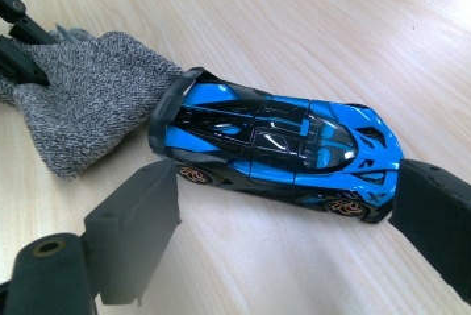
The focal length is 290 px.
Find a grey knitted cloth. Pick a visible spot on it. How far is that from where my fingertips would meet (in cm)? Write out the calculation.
Where the fingertips would meet: pixel (282, 173), depth: about 11.2 cm
Grey knitted cloth: pixel (80, 98), depth: about 19.1 cm
Ahead = object depth - fingertip depth = 19.1 - 11.2 = 7.9 cm
Right of the fingertips: about -12.9 cm
Down from the fingertips: about -4.6 cm
Distance = sqrt(ahead^2 + right^2 + down^2) = sqrt(7.9^2 + (-12.9)^2 + (-4.6)^2) = 15.8 cm
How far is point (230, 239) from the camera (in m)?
0.16
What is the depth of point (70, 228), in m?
0.17
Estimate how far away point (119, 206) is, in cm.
6.6
